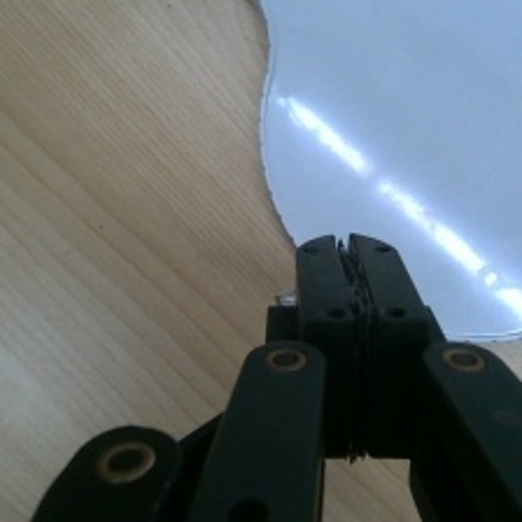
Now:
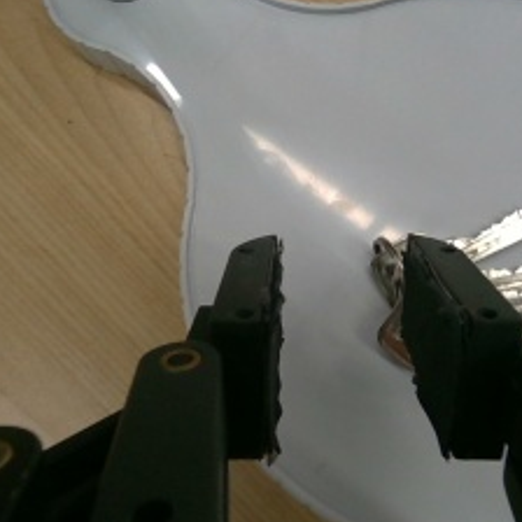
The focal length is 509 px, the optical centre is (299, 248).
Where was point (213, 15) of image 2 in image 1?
out of view
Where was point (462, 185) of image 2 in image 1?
[476, 74]
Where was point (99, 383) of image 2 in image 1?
[186, 209]
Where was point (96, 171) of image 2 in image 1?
[189, 46]
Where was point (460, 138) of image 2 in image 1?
[478, 39]
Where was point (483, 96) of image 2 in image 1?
[499, 8]
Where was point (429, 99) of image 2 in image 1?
[458, 6]
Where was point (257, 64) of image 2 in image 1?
out of view
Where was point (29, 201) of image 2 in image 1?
[134, 67]
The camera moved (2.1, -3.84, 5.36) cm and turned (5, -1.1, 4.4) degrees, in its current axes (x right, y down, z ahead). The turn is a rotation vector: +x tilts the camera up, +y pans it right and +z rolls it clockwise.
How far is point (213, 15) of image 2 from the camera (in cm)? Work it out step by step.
Same point in image 1: out of view, so can't triangulate
Estimated depth ~ 17.0 cm
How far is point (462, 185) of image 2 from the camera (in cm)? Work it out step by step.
Same point in image 1: (476, 74)
Lens distortion: small
Without the rotation = (476, 74) rotated by (-5, 1.1, -4.4) degrees = (470, 108)
Parallax in y = 108 - 185 = -77 px
Pixels from centre = 108 - 248 = -140 px
Depth = (focal length * move down - pixels from centre * move ahead) / parallax = (509 * (-3.84) - (-140) * 5.36) / (-77) = (-1954.56 - (-750.4)) / (-77) = -1204.16 / (-77) = 15.6 cm
